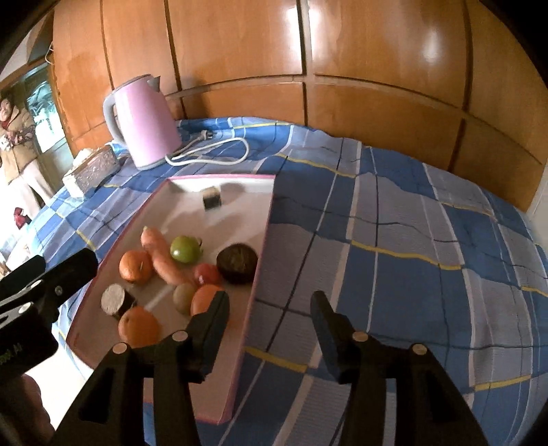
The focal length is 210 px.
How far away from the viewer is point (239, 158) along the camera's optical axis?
0.405 m

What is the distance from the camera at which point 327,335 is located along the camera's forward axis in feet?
0.267

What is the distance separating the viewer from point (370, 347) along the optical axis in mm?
67

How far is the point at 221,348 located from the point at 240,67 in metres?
0.571

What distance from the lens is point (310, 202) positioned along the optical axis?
29.6 cm

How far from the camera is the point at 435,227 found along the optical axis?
241mm

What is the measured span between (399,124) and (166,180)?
19.71 inches

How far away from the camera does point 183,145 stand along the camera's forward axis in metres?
0.488

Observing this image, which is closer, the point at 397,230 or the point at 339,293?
the point at 339,293

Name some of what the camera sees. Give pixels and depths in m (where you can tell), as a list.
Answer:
- kiwi (183, 297): 0.174 m
- pink kettle (144, 122): 0.373 m
- green fruit (185, 249): 0.209 m
- dark round fruit (237, 263): 0.196 m
- pink-rimmed tray (260, 239)

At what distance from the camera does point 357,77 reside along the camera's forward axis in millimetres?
327

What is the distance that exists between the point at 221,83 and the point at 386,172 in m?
0.464

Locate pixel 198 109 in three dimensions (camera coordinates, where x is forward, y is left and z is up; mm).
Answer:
(512, 211, 383)

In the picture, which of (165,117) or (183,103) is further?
(183,103)

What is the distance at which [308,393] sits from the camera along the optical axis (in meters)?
0.128

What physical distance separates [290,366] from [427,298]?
0.525ft

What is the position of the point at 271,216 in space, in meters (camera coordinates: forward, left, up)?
(0.275, -0.003, 0.030)

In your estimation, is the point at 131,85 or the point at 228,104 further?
the point at 228,104
